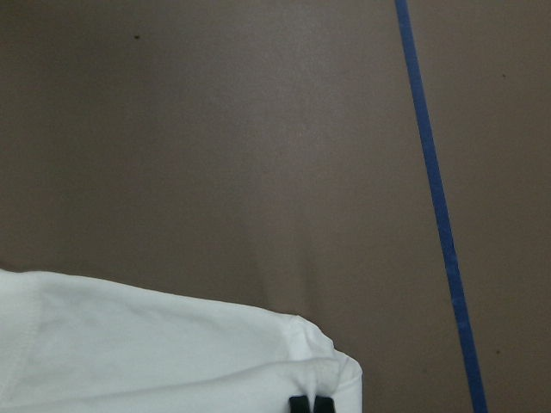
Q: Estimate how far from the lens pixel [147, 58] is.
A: about 30.6 cm
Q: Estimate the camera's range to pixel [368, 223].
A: about 29.1 cm
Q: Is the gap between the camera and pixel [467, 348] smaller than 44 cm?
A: yes
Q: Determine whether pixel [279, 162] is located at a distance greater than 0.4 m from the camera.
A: no
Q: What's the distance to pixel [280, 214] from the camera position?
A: about 28.8 cm
